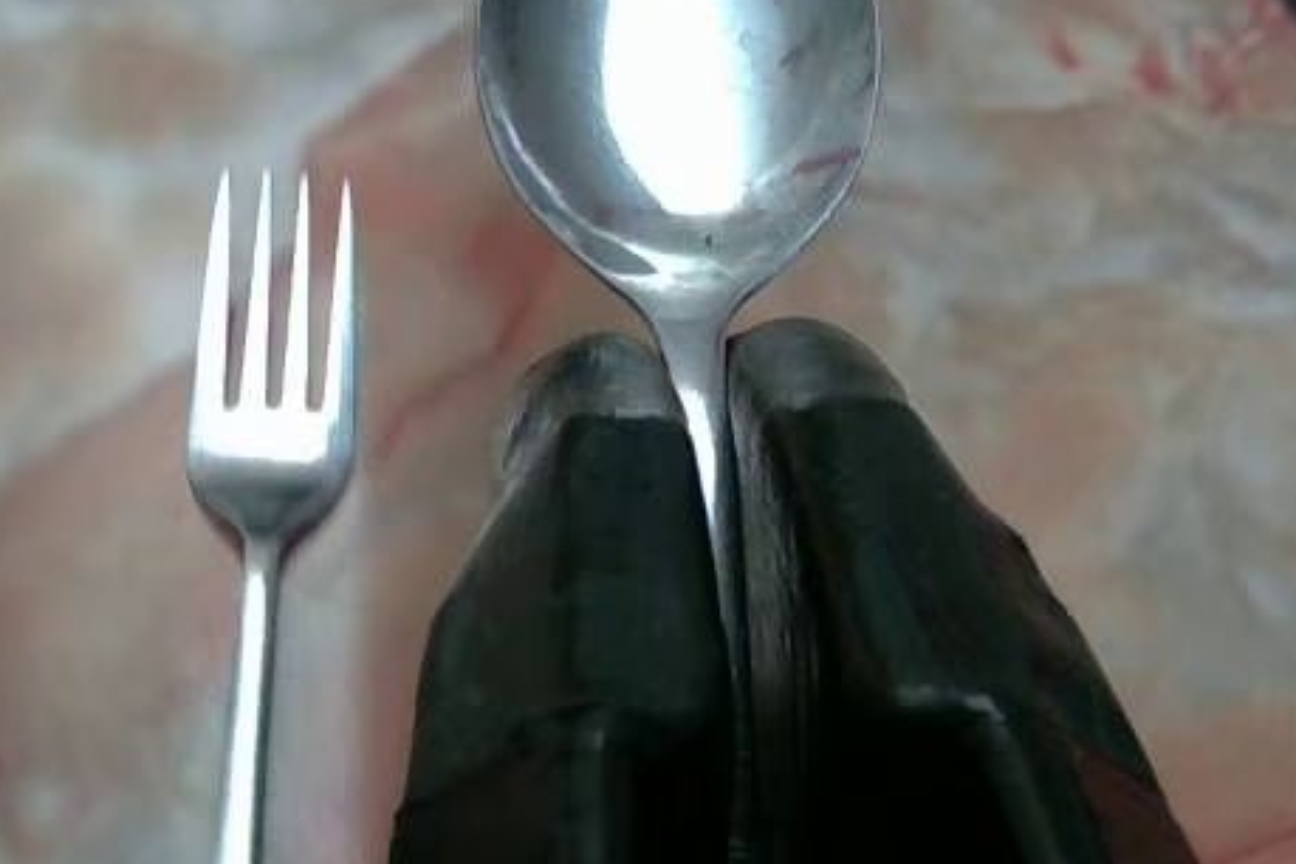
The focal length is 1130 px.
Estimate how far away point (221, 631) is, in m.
0.145
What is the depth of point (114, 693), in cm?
13.8
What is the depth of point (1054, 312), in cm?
20.9
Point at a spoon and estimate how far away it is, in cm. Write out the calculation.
Position in the image: (681, 12)
Endpoints: (496, 148), (818, 233)
Apparent size = √((818 - 496)² + (233 - 148)²) = 333 px
True size ≈ 3.4 cm
Distance = focal length · true size / apparent size = 1130 · 3.4 / 333 = 11.5 cm
